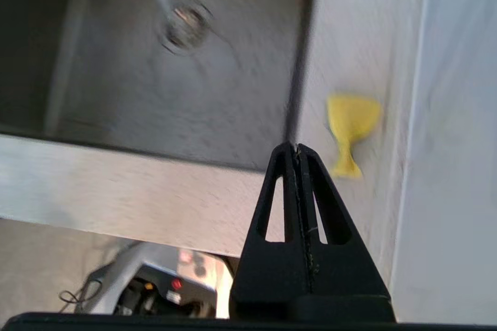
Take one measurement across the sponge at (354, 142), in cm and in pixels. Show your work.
Physical size ≈ 10.4 cm
Edges: (354, 94), (354, 178)
Size in the image = 178 − 94 = 84 px
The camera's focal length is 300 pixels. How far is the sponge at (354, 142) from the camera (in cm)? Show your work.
Depth = focal length × physical size / size in the image = 300 × 10.4 / 84 = 37.1 cm
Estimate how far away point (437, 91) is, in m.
0.317
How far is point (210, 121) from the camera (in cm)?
60.8
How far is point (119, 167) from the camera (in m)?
0.377
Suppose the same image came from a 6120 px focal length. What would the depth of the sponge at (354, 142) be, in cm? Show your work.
Depth = focal length × physical size / size in the image = 6120 × 10.4 / 84 = 757.7 cm
